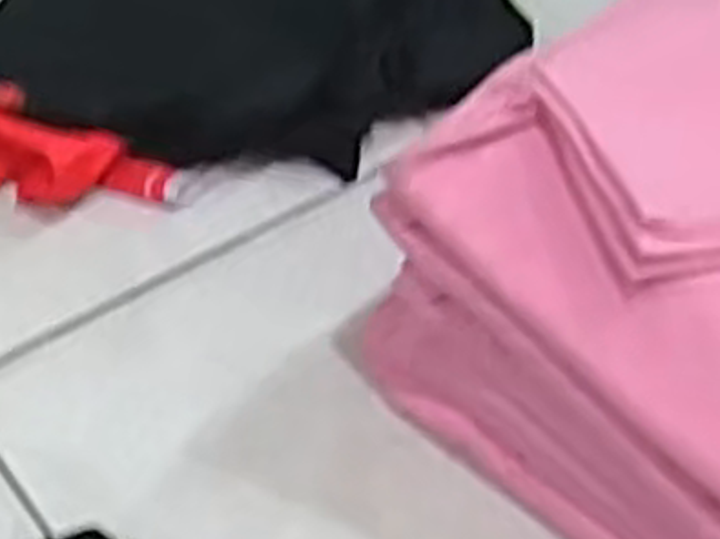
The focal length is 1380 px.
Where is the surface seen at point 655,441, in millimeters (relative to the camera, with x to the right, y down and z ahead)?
(147, 86, 736)

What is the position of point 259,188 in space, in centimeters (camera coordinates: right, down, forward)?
(-6.9, -5.5, 94.6)

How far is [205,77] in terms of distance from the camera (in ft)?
3.24

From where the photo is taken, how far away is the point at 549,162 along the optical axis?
74.5 cm

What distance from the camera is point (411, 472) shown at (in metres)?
0.82

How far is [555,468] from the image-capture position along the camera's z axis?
2.646 ft

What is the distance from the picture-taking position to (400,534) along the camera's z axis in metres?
0.78

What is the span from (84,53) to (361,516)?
40.6cm

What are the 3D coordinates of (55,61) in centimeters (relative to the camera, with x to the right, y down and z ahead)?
(-22.0, -15.1, 97.8)

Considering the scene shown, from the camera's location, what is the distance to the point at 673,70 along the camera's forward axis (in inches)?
33.31

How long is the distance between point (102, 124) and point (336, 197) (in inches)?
6.80

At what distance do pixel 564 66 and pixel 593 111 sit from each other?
0.04m

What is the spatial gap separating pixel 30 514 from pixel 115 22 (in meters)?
0.40

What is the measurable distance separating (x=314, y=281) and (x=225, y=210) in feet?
0.27

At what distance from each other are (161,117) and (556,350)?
0.36m

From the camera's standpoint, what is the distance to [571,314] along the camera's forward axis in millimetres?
744

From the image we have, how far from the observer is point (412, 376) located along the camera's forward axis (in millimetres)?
831

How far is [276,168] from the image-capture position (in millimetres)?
961
